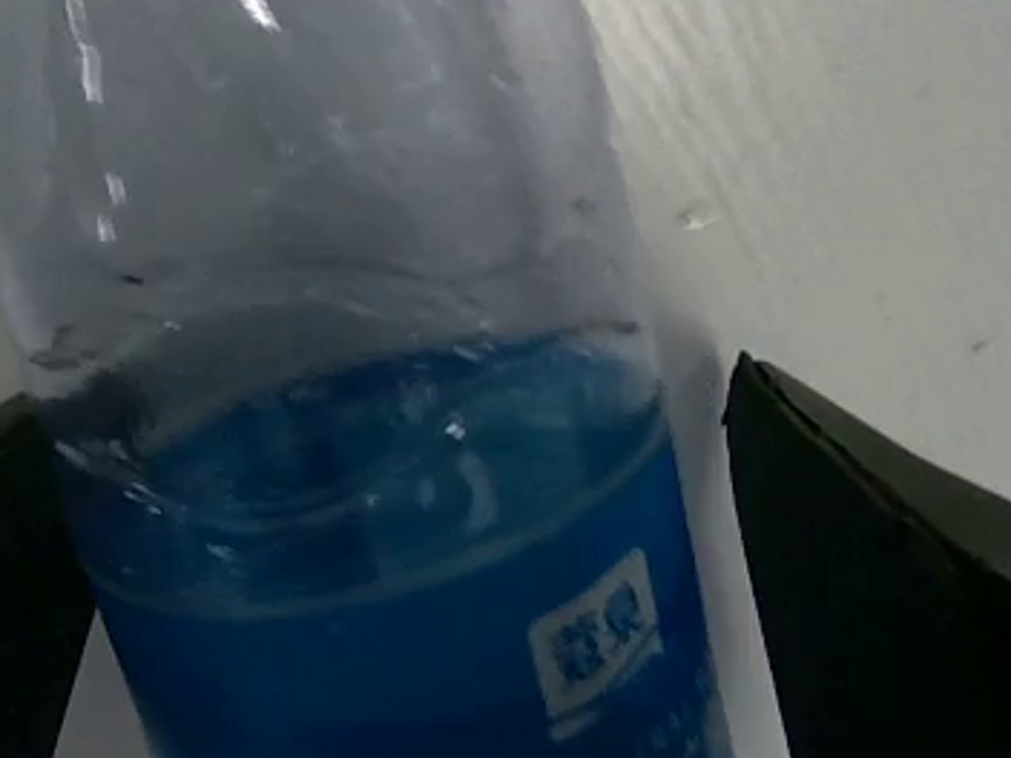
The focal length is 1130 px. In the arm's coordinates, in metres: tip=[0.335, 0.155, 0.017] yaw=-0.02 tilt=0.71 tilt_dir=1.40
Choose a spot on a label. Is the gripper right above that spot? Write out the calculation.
Label: at (486, 750)
Spot straight below the gripper: (429, 383)
Offset right in the image ≈ 0.001 m
Offset up in the image ≈ -0.017 m
Image right, in the arm's axes = (cos(yaw), sin(yaw)) = (cos(-0.02), sin(-0.02)) = (1.000, -0.020)
Image up, in the arm's axes = (-sin(yaw), cos(yaw)) = (0.020, 1.000)
Move = offset right × image right + offset up × image up = 0.001 × (1.000, -0.020) + (-0.017) × (0.020, 1.000) = (0.001, -0.017) m
Goal = tip + move = (0.335, 0.155) + (0.001, -0.017) = (0.336, 0.138) m
Distance to move = √(0.001² + (-0.017)²) = 0.017 m
Lined up (within 0.02 m)? 0.017 < 0.02, so yes
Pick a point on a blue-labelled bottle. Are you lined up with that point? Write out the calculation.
Blue-labelled bottle: at (277, 84)
Spot straight below the gripper: (429, 383)
Offset right in the image ≈ -0.019 m
Offset up in the image ≈ 0.040 m
Image right, in the arm's axes = (cos(yaw), sin(yaw)) = (cos(-0.02), sin(-0.02)) = (1.000, -0.020)
Image up, in the arm's axes = (-sin(yaw), cos(yaw)) = (0.020, 1.000)
Move = offset right × image right + offset up × image up = -0.019 × (1.000, -0.020) + 0.040 × (0.020, 1.000) = (-0.018, 0.040) m
Goal = tip + move = (0.335, 0.155) + (-0.018, 0.040) = (0.317, 0.195) m
Distance to move = √((-0.018)² + 0.040²) = 0.044 m
Lined up (within 0.02 m)? 0.044 ≥ 0.02, so no
